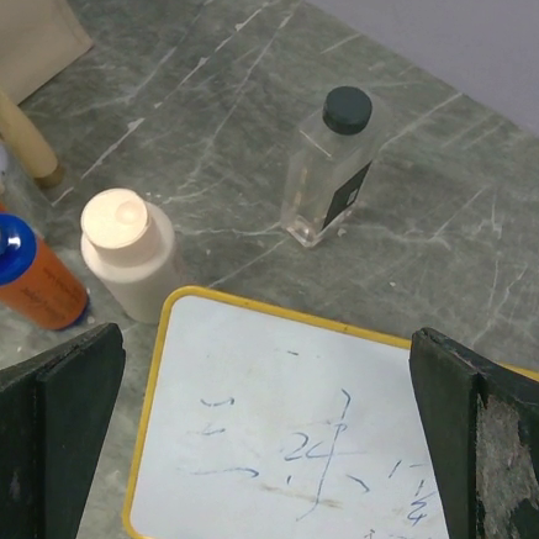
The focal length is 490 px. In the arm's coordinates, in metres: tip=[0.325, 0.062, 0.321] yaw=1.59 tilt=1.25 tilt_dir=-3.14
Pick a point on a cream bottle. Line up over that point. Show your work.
Cream bottle: at (130, 248)
Where the gripper would land: (262, 406)
Offset right in the picture ≈ -0.094 m
Offset up in the picture ≈ 0.098 m
Picture right, in the arm's axes = (cos(yaw), sin(yaw)) = (cos(1.59), sin(1.59)) = (-0.019, 1.000)
Picture up, in the arm's axes = (-sin(yaw), cos(yaw)) = (-1.000, -0.019)
Move = offset right × picture right + offset up × picture up = -0.094 × (-0.019, 1.000) + 0.098 × (-1.000, -0.019) = (-0.096, -0.096) m
Goal = tip + move = (0.325, 0.062) + (-0.096, -0.096) = (0.229, -0.034) m
Distance to move = √((-0.096)² + (-0.096)²) = 0.136 m
Lined up to begin with (within 0.02 m)? 0.136 ≥ 0.02, so no
